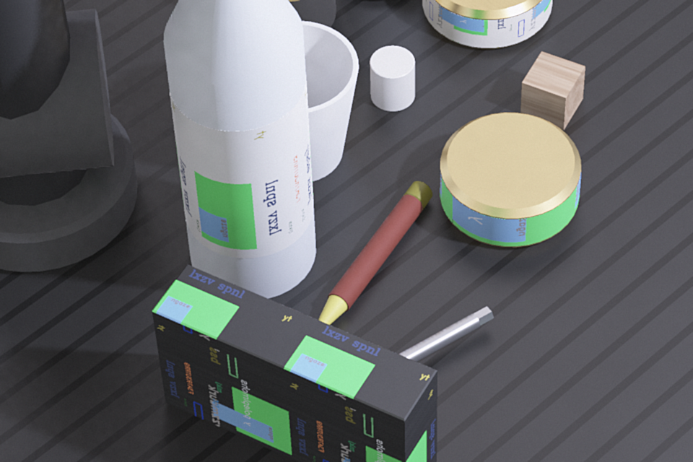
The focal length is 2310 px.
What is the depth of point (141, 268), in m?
1.391
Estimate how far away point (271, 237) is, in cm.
133.2
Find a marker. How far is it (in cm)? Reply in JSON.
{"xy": [376, 251], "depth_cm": 137.7}
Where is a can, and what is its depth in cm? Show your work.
Position in the image: (510, 179)
Opposite edges: (440, 179), (580, 179)
Apparent size = 580 − 440 = 140 px
True size ≈ 8.3 cm
Distance from the camera = focal length × true size ÷ apparent size = 2310 × 8.3 ÷ 140 = 136.9 cm
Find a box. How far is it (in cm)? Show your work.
Position in the image: (290, 377)
Opposite edges: (154, 325), (436, 445)
Apparent size = √((436 − 154)² + (445 − 325)²) = 306 px
True size ≈ 16.9 cm
Distance from the camera = focal length × true size ÷ apparent size = 2310 × 16.9 ÷ 306 = 127.6 cm
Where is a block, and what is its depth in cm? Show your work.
Position in the image: (553, 89)
Opposite edges: (541, 118), (564, 59)
Apparent size = √((564 − 541)² + (118 − 59)²) = 63 px
True size ≈ 3.9 cm
Distance from the camera = focal length × true size ÷ apparent size = 2310 × 3.9 ÷ 63 = 143.0 cm
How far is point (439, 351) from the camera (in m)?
1.345
